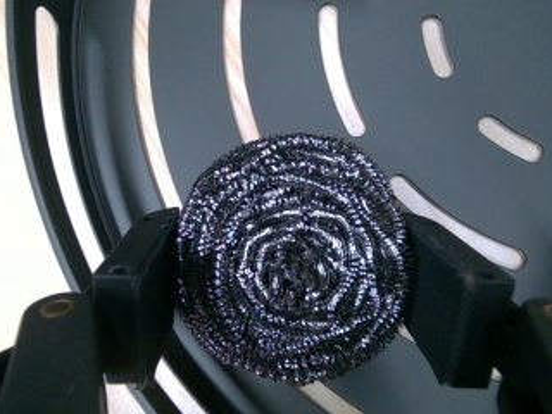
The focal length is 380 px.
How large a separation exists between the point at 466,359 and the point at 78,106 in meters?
0.16

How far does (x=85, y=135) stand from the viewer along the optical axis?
0.507 feet

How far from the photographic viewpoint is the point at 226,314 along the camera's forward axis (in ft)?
0.23

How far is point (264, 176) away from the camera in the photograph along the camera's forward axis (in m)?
0.07

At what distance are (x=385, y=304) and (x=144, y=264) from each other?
45mm

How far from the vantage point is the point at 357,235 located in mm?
70

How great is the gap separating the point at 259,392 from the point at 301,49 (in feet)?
0.45

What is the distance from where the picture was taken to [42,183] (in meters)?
0.11

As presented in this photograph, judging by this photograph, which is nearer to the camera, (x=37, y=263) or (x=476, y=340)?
(x=476, y=340)

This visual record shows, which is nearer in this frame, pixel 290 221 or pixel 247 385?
pixel 290 221

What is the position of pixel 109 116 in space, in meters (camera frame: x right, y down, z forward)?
(-0.072, -0.039, 0.155)

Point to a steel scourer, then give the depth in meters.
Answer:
(294, 266), 0.068 meters

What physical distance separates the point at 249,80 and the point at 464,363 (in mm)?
125

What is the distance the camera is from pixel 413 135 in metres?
0.15

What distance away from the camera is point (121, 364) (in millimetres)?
65

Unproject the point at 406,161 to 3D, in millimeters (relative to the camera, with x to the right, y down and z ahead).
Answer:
(50, -18, 149)

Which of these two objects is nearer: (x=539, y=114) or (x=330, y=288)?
(x=330, y=288)

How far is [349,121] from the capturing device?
0.495ft
